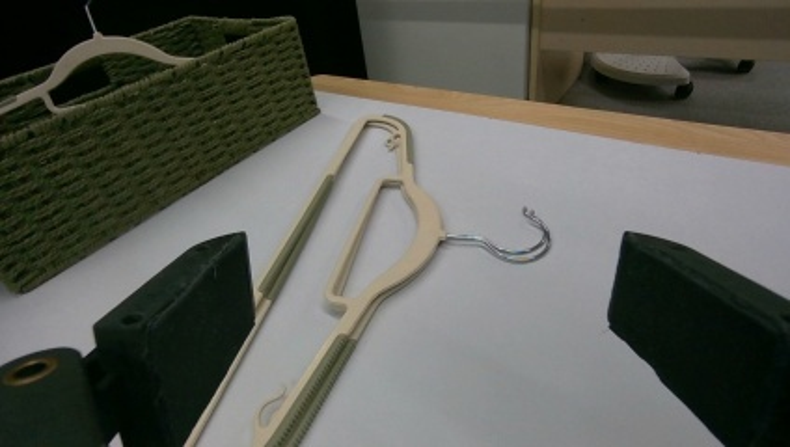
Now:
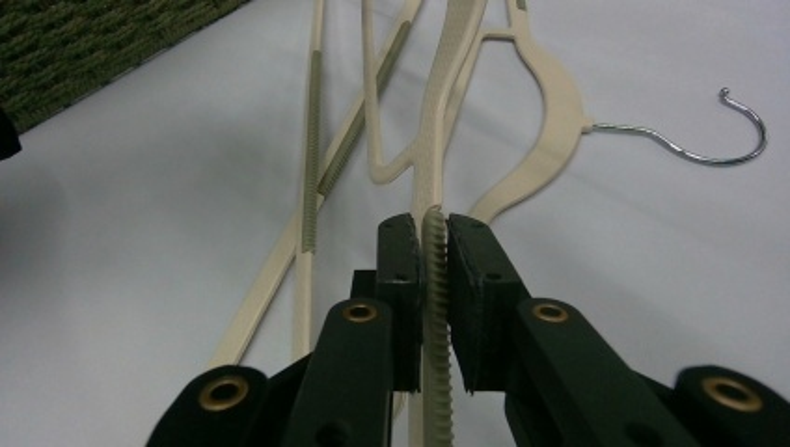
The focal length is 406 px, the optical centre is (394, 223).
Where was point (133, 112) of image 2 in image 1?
[132, 258]
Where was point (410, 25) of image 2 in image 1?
[333, 180]
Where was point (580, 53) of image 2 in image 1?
[442, 191]
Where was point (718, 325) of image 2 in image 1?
[511, 350]
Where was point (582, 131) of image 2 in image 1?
[439, 239]
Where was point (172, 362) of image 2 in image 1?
hidden
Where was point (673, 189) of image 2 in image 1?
[492, 272]
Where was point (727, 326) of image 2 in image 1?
[516, 350]
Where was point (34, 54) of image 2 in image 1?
[64, 225]
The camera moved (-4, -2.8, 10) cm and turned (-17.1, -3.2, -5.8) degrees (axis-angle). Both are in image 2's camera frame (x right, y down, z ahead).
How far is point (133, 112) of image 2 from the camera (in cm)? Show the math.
In image 1: (132, 258)
Lens distortion: small
Corrected for the turn = (132, 258) rotated by (17.1, 3.2, 5.8) degrees = (160, 111)
Parallax in x = 160 − 133 = 27 px
Pixels from centre = 160 − 394 = -234 px
Depth = (focal length × move right − pixels from centre × move ahead) ÷ parallax = (406 × (-4) − (-234) × 10) ÷ 27 = (-1624 − (-2340)) ÷ 27 = 716 ÷ 27 = 26.5 cm
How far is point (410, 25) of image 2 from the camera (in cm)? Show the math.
In image 1: (333, 180)
Lens distortion: small
Corrected for the turn = (333, 180) rotated by (17.1, 3.2, 5.8) degrees = (364, 45)
Parallax in x = 364 − 410 = -46 px
Pixels from centre = 364 − 394 = -30 px
Depth = (focal length × move right − pixels from centre × move ahead) ÷ parallax = (406 × (-4) − (-30) × 10) ÷ (-46) = (-1624 − (-300)) ÷ (-46) = -1324 ÷ (-46) = 28.8 cm
